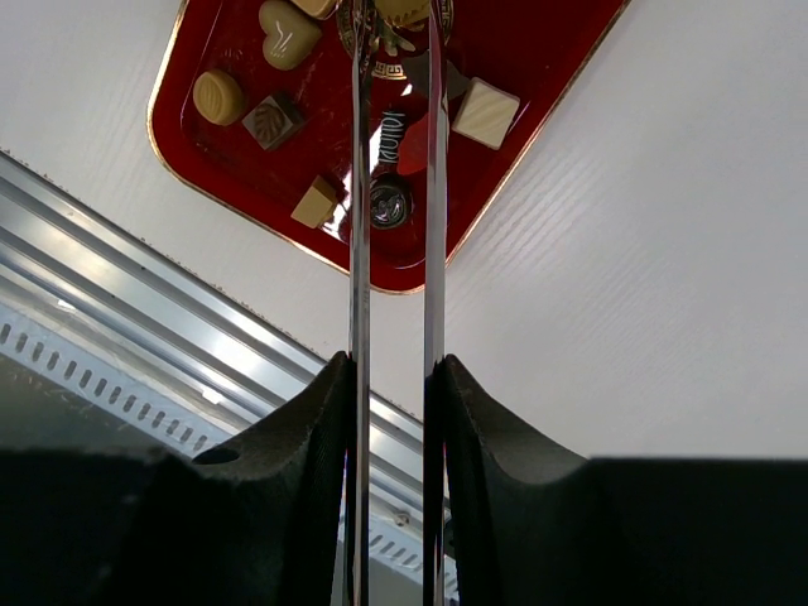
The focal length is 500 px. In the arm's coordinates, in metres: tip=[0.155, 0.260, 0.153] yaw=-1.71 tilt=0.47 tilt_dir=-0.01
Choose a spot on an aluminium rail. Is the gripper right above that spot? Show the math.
Aluminium rail: at (152, 278)
Where the gripper would land: (417, 237)
Error right in the picture ≈ -0.160 m
Error up in the picture ≈ -0.031 m
Picture right, in the arm's axes = (cos(yaw), sin(yaw)) = (cos(-1.71), sin(-1.71)) = (-0.139, -0.990)
Picture up, in the arm's axes = (-sin(yaw), cos(yaw)) = (0.990, -0.139)
Move = error right × picture right + error up × picture up = -0.160 × (-0.139, -0.990) + (-0.031) × (0.990, -0.139) = (-0.008, 0.163) m
Target = tip + move = (0.155, 0.260) + (-0.008, 0.163) = (0.147, 0.423) m
Distance to move = √((-0.008)² + 0.163²) = 0.163 m
Lined up (within 0.02 m)? 0.163 ≥ 0.02, so no
